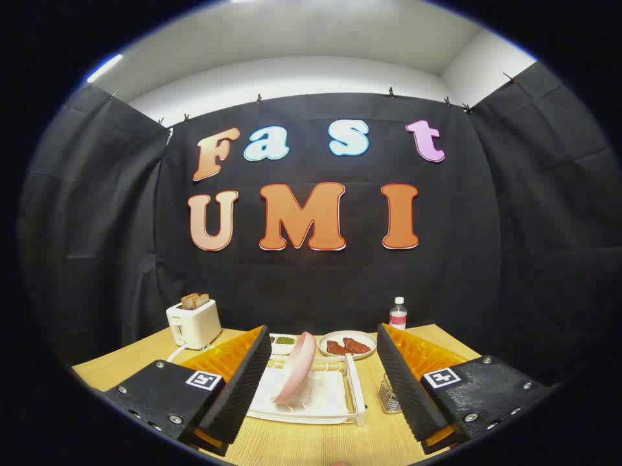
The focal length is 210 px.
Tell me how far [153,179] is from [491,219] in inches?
68.83

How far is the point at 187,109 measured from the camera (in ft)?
3.36

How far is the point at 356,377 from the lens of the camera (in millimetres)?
290

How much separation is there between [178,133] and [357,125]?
3.441ft

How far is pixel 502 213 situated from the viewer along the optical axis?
2.275 feet

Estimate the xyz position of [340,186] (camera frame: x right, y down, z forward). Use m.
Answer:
(0.117, -0.219, 0.835)

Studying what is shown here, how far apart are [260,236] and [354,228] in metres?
0.38

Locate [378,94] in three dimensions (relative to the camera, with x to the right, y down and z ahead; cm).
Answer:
(35.1, -88.1, 88.3)

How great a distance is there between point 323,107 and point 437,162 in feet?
2.09

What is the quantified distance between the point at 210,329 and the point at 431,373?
2.439ft

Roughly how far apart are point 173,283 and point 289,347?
0.69m

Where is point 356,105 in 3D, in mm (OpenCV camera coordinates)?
(222, -760, 885)

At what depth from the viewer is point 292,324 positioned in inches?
31.36

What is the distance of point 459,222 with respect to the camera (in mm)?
761

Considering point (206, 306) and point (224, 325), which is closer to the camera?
point (206, 306)

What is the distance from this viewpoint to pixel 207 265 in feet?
2.84

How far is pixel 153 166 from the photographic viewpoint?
89.9 centimetres

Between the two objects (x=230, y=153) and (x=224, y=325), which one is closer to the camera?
(x=224, y=325)

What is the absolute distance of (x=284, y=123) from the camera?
907 mm

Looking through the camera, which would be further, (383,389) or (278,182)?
(278,182)

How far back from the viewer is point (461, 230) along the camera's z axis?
0.76 meters

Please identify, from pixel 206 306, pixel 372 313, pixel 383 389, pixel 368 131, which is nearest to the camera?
pixel 383 389

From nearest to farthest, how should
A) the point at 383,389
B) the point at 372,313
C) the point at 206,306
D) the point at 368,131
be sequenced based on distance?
the point at 383,389
the point at 206,306
the point at 372,313
the point at 368,131
